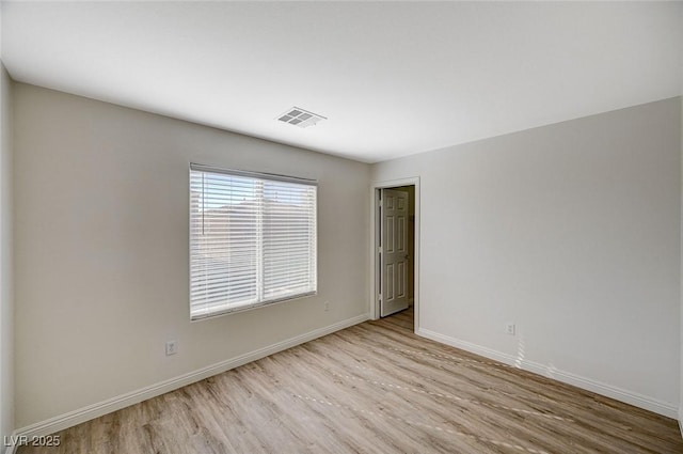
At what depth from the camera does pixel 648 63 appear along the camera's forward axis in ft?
5.68

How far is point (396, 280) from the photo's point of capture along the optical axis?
189 inches

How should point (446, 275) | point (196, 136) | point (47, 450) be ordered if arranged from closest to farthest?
1. point (47, 450)
2. point (196, 136)
3. point (446, 275)

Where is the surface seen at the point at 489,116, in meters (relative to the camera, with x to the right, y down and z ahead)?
(1.36, -1.01, 2.56)

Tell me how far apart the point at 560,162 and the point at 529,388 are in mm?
2123

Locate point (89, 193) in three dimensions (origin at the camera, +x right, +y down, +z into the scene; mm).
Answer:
(-1930, -253, 2135)

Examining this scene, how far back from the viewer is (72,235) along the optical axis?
2.06 meters

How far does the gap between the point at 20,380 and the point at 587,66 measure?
4249 millimetres

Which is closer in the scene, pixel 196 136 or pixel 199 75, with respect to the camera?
pixel 199 75

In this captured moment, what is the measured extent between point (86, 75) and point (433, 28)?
7.19 feet

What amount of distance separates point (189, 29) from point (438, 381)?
128 inches

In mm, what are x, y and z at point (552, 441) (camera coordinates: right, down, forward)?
(1448, 1474, 1918)

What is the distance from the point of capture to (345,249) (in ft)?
13.4

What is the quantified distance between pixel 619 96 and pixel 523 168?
0.88 m

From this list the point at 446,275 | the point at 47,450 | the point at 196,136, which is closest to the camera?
the point at 47,450

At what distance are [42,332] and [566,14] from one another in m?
3.68

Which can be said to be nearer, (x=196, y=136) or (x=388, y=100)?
(x=388, y=100)

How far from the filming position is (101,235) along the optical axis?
86.0 inches

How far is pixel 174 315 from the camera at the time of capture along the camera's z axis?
2.55 meters

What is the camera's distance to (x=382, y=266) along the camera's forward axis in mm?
4500

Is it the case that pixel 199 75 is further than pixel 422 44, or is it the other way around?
pixel 199 75

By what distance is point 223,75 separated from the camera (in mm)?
1863

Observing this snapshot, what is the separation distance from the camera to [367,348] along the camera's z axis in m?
3.40
